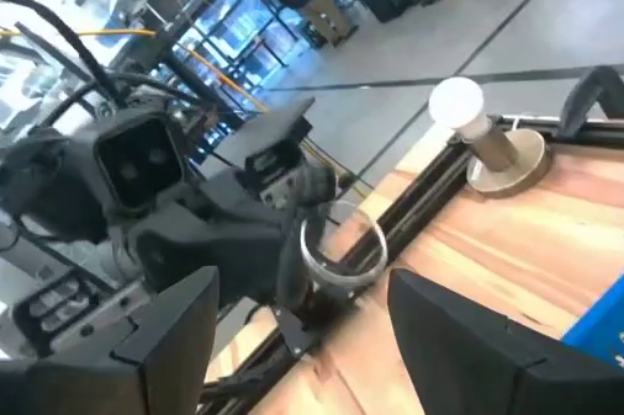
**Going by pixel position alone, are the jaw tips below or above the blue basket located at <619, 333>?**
Above.

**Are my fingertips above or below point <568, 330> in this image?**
Above.

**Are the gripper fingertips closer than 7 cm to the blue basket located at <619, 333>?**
Nope.

